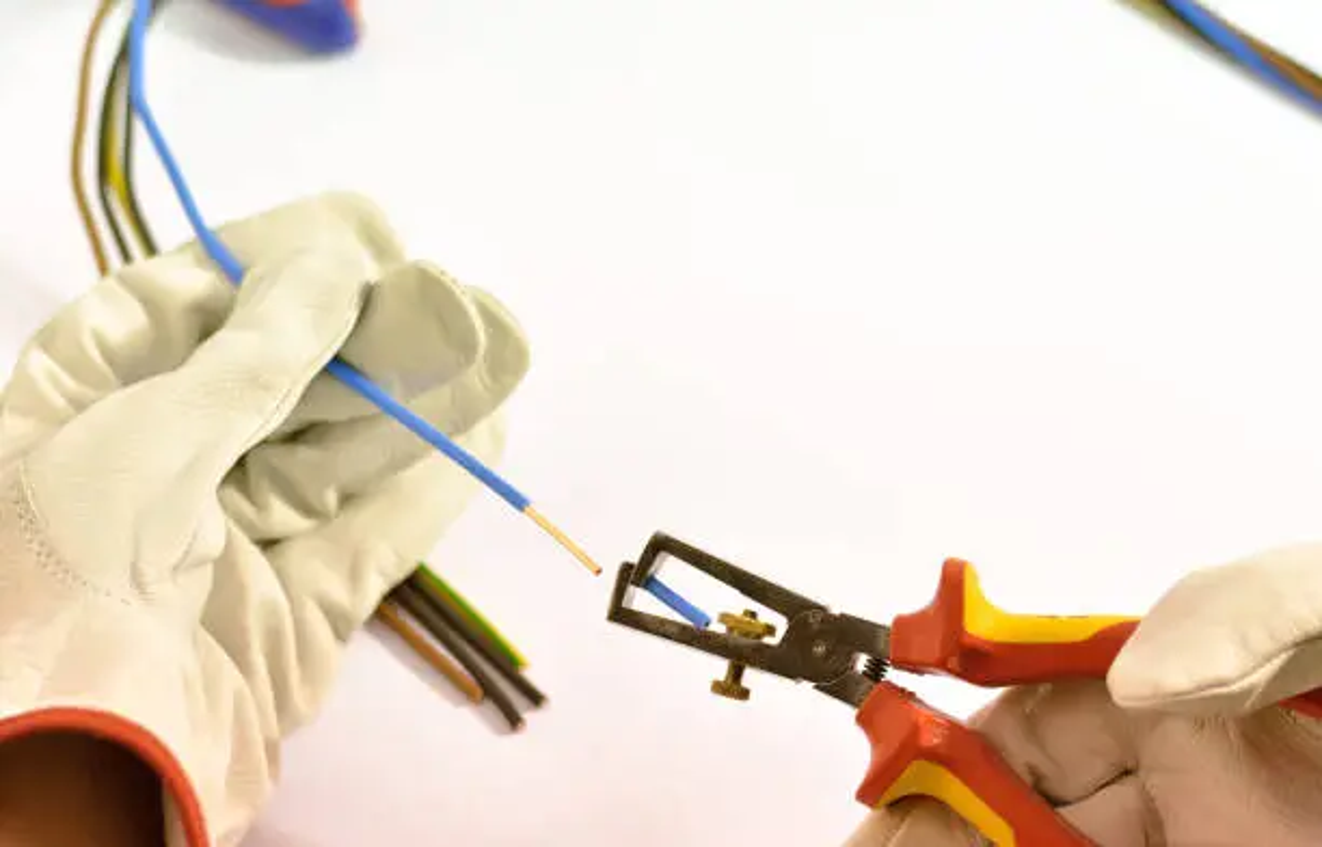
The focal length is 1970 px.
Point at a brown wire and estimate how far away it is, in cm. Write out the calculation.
Position in the image: (428, 651)
Edge pixels: (381, 606), (482, 698)
Apparent size = sqrt((482 - 381)^2 + (698 - 606)^2) = 137 px
Actual size: about 3.5 cm
Depth = focal length * actual size / apparent size = 1970 * 3.5 / 137 = 50.3 cm
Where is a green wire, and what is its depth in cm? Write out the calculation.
Position in the image: (471, 614)
Edge pixels: (417, 565), (525, 666)
Apparent size = sqrt((525 - 417)^2 + (666 - 565)^2) = 148 px
Actual size: about 3.8 cm
Depth = focal length * actual size / apparent size = 1970 * 3.8 / 148 = 50.6 cm
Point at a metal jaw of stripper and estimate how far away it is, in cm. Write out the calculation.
Position in the image: (744, 638)
Edge pixels: (616, 575), (884, 673)
Apparent size = sqrt((884 - 616)^2 + (673 - 575)^2) = 285 px
Actual size: about 6.1 cm
Depth = focal length * actual size / apparent size = 1970 * 6.1 / 285 = 42.2 cm
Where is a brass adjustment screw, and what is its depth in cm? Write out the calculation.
Position in the image: (735, 668)
Edge pixels: (726, 696), (750, 610)
Apparent size = sqrt((750 - 726)^2 + (696 - 610)^2) = 89 px
Actual size: about 1.9 cm
Depth = focal length * actual size / apparent size = 1970 * 1.9 / 89 = 42.1 cm
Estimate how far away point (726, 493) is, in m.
0.53
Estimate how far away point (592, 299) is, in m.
0.56
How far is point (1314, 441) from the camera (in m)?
0.54
